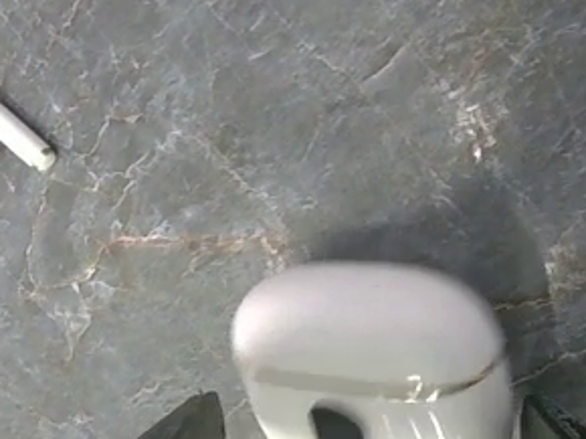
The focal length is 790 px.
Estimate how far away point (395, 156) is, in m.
0.14
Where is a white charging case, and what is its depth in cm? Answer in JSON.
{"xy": [372, 367], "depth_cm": 13.5}
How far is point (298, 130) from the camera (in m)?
0.15
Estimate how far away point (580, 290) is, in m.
0.14
